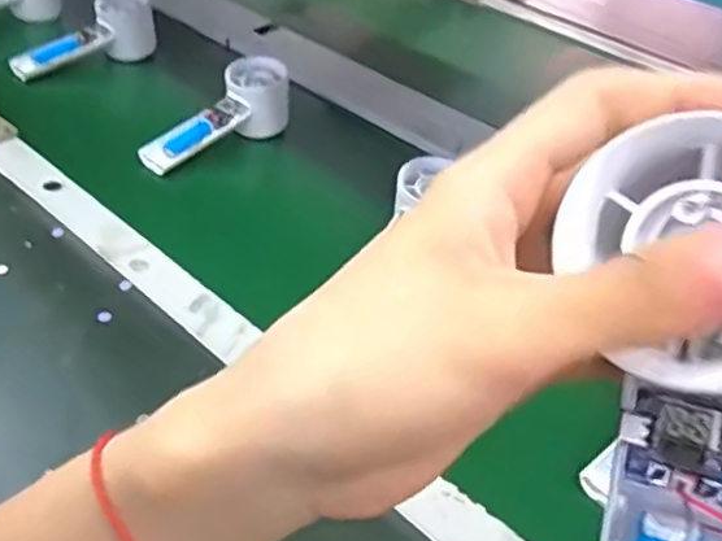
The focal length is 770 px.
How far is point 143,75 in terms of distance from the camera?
840mm

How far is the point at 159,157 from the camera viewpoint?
65.0cm

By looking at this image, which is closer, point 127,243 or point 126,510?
point 126,510

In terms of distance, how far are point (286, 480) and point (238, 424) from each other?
1.7cm

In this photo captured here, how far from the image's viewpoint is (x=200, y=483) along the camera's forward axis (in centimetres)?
17.6

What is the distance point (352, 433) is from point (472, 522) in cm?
28.9

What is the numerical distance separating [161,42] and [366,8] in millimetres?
435

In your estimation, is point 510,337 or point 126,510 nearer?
point 510,337

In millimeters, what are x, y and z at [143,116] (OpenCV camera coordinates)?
(-249, -177, 862)

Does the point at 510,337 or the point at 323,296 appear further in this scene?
the point at 323,296

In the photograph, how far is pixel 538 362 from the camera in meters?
0.16

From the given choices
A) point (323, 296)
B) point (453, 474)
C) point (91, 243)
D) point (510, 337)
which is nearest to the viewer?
point (510, 337)

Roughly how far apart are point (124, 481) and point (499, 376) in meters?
0.09

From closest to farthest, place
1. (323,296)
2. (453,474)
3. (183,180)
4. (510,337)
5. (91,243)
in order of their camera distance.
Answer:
(510,337), (323,296), (453,474), (91,243), (183,180)

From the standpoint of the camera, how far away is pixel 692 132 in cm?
17.6

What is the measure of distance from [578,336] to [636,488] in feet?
0.22

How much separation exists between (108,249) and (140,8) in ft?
1.17

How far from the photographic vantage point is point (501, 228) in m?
0.18

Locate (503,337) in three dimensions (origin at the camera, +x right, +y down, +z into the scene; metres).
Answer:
(0.028, 0.013, 0.156)

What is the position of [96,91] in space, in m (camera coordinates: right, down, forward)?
(-0.290, -0.197, 0.820)

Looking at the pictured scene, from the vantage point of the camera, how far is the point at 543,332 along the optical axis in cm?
15.8

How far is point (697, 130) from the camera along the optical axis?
6.90 inches

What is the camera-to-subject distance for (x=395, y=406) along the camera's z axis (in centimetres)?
16.0
